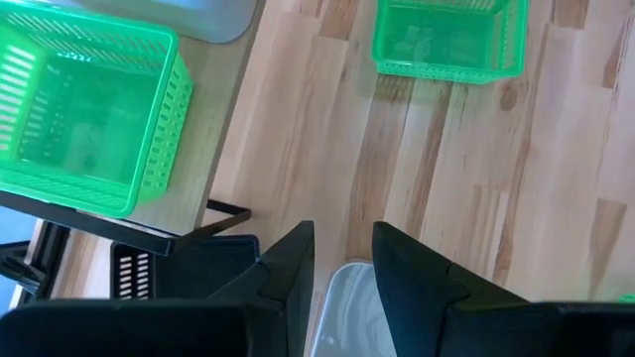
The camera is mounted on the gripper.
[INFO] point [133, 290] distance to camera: 35.1 cm
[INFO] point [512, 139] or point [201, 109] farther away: point [512, 139]
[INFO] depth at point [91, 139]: 23.9 cm
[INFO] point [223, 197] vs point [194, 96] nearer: point [194, 96]
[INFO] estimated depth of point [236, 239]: 36.8 cm
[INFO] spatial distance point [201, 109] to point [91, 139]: 8.6 cm
